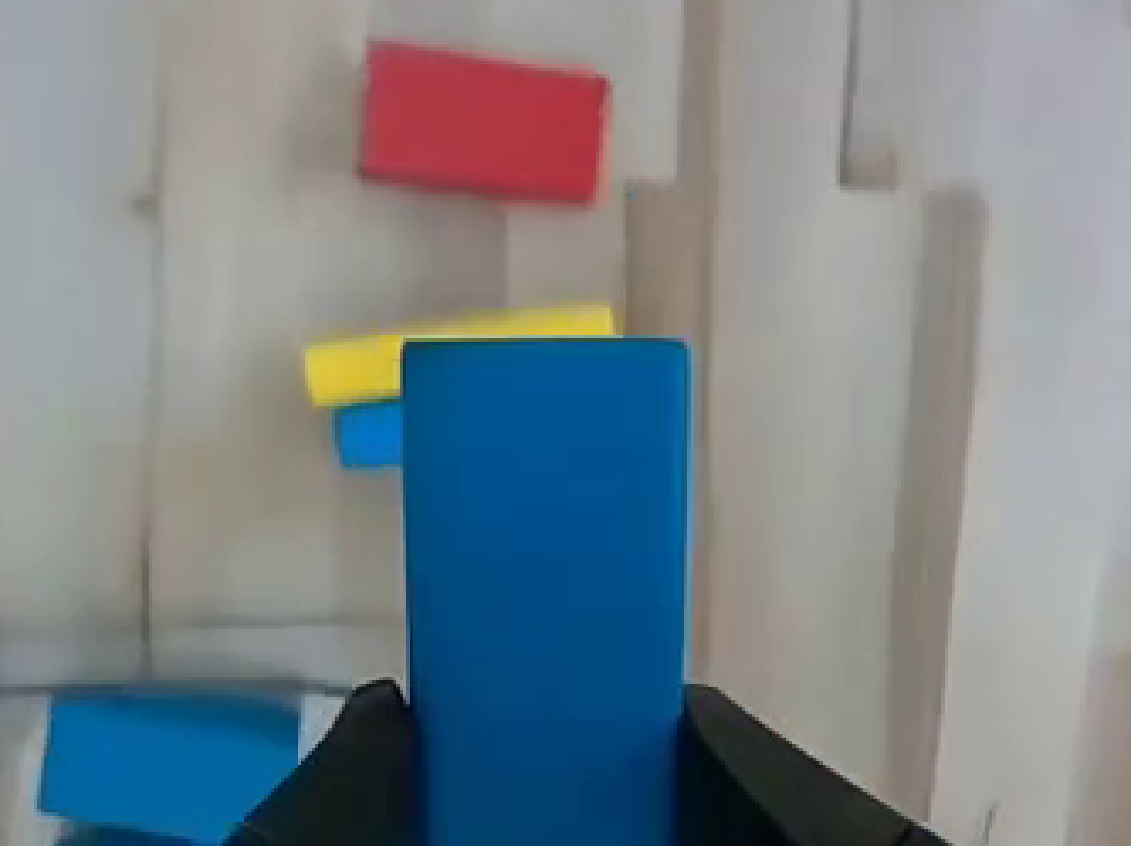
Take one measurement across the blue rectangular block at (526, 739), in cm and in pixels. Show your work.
True span: about 2.2 cm
Endpoints: (421, 739), (675, 739)
Span in the image = 675 - 421 = 254 px
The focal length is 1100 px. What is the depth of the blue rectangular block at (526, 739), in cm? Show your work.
Distance from the camera = focal length * true span / span in the image = 1100 * 2.2 / 254 = 9.5 cm
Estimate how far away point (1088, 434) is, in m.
0.309
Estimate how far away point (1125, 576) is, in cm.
31.7
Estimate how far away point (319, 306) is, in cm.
28.6
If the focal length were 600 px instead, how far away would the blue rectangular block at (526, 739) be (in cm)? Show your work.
Distance from the camera = focal length * true span / span in the image = 600 * 2.2 / 254 = 5.2 cm
